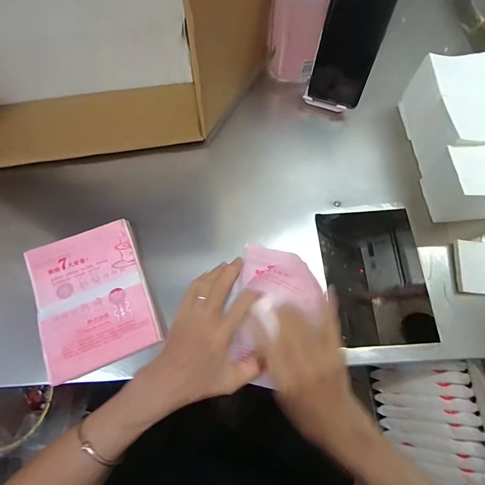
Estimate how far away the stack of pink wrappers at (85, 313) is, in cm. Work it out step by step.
Edge pixels: (67, 237), (106, 365)
Physical span ≈ 16.0 cm
Apparent span = √((106 − 67)² + (365 − 237)²) = 134 px
Focal length ≈ 310 px
Depth = focal length × physical span ÷ apparent span = 310 × 16.0 ÷ 134 = 37.0 cm
